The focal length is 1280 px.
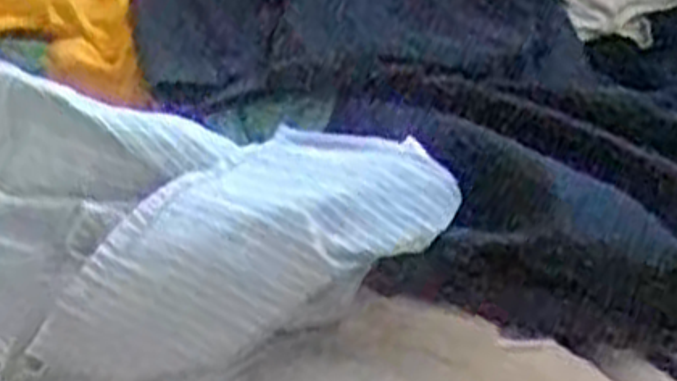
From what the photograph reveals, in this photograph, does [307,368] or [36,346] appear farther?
[307,368]

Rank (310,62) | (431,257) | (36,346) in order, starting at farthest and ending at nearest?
(310,62) > (431,257) > (36,346)

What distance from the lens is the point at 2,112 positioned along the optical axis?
72.7 cm

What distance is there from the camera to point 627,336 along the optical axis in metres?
0.642

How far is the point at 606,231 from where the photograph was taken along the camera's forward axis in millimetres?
658

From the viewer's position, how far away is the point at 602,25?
0.882 meters

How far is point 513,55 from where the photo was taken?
2.471ft

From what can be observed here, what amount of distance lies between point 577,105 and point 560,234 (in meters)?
0.101

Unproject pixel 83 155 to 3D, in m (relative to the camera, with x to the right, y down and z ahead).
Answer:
(-0.136, -0.018, 0.698)

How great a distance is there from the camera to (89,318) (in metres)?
0.600

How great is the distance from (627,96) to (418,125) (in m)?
0.127

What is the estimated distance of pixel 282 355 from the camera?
68.1 centimetres

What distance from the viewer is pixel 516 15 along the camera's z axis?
0.797 metres

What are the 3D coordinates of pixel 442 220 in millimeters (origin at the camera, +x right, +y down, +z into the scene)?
(53, 15, 655)

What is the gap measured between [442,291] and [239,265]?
119mm

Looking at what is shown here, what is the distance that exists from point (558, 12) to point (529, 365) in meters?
0.293

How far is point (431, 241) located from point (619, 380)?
0.117 meters

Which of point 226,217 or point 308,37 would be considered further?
point 308,37

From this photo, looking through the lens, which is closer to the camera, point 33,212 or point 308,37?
point 33,212

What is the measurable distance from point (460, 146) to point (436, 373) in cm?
13.0

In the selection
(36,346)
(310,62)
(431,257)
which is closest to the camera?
(36,346)

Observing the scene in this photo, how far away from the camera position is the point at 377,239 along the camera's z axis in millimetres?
635

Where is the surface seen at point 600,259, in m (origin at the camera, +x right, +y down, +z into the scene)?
(0.136, 0.036, 0.656)
